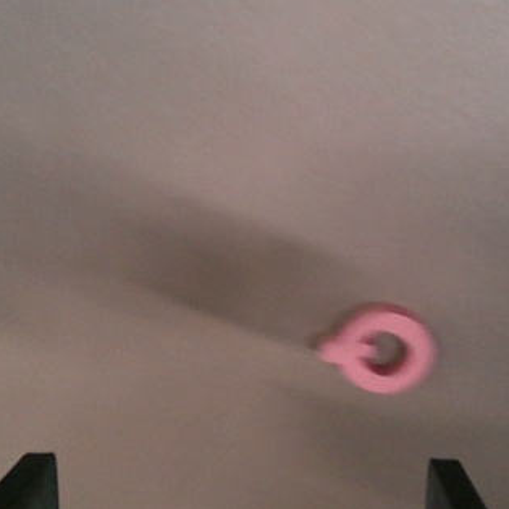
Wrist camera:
the pink letter real width (m) = 0.04
